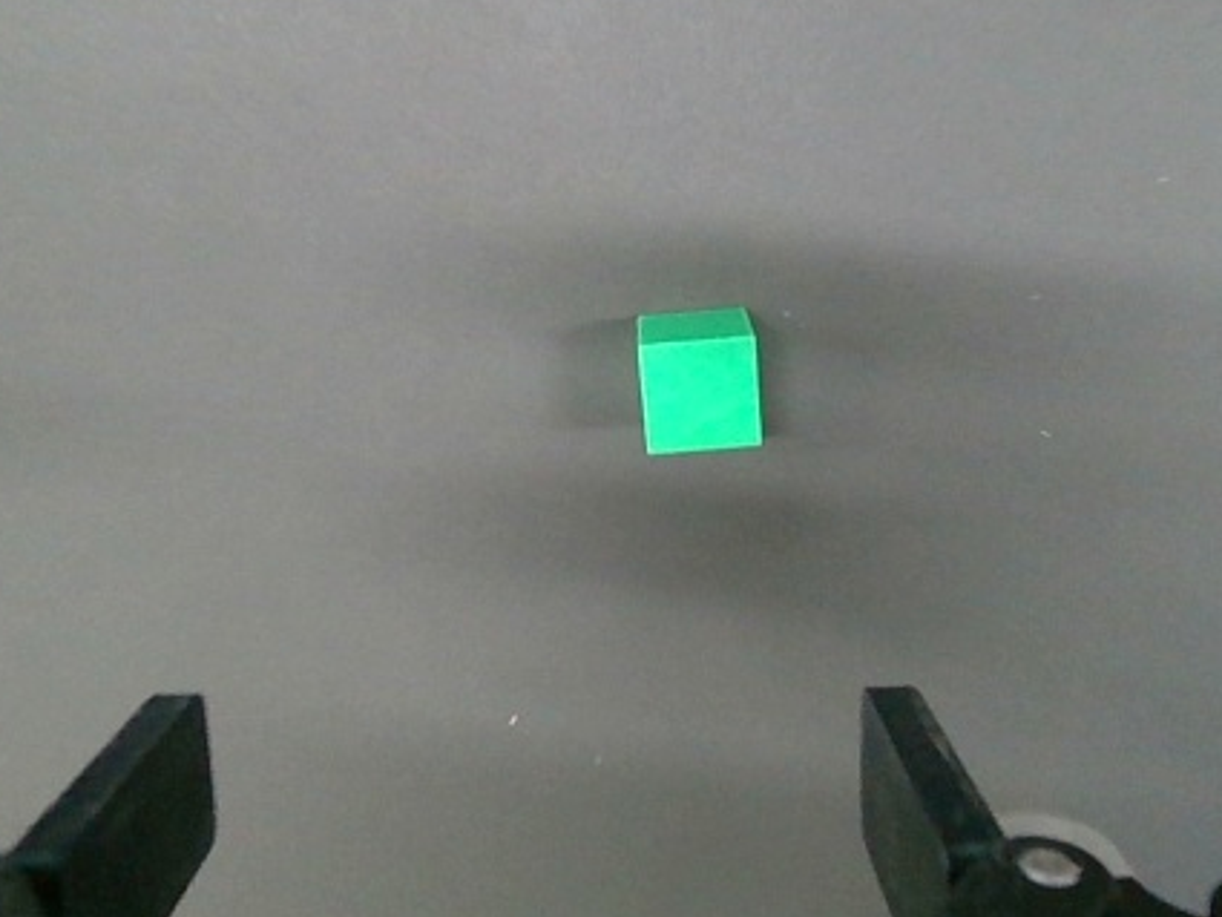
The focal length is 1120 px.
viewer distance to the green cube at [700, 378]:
33.7 cm
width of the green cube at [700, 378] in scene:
3.6 cm
